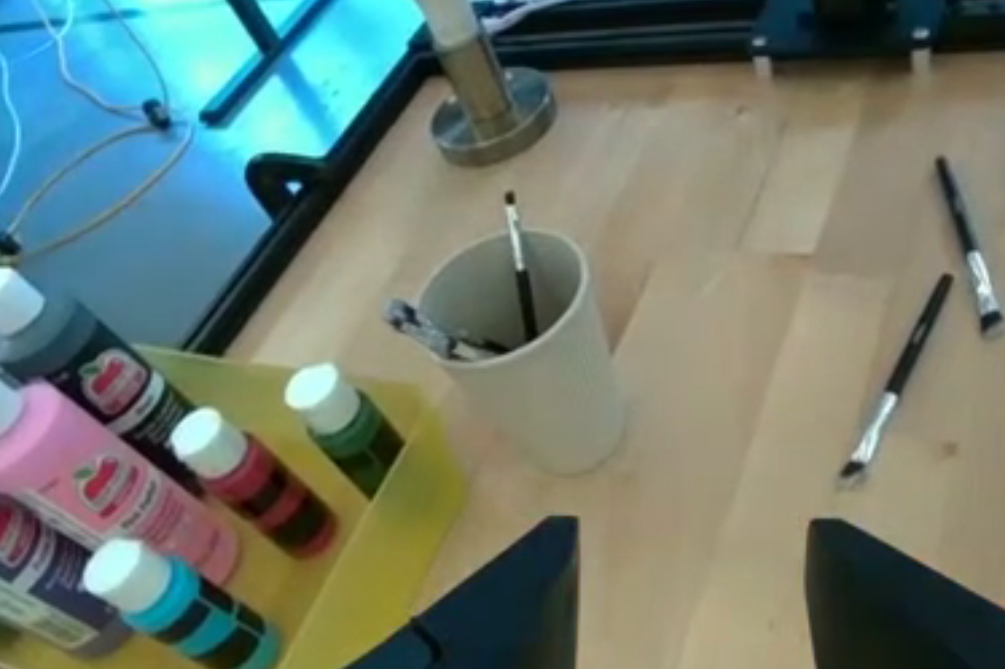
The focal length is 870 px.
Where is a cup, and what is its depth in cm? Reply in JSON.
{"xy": [544, 390], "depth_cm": 38.5}
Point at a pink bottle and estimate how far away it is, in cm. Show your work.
Location: (44, 452)
Opposite edges: (54, 527), (112, 434)
Size in the image = sqrt((112 - 54)**2 + (527 - 434)**2) = 110 px
Actual size ~ 4.8 cm
Depth = focal length * actual size / size in the image = 870 * 4.8 / 110 = 38.0 cm
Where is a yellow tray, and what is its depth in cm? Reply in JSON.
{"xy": [337, 597], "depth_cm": 37.3}
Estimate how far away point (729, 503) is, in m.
0.413
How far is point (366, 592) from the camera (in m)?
0.393
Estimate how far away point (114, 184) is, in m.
2.717
